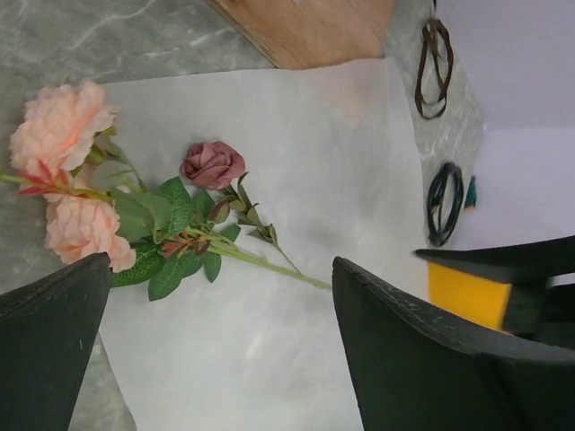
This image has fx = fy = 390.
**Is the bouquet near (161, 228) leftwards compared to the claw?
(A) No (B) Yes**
(B)

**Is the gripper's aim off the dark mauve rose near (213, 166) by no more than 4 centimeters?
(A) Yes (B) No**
(B)

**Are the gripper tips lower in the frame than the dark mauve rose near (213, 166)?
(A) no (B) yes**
(B)

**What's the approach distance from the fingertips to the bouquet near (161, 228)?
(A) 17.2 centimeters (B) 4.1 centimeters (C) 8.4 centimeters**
(C)

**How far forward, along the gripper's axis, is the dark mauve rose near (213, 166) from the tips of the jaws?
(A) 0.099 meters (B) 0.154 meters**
(B)

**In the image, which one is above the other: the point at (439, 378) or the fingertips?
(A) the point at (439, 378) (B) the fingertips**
(B)

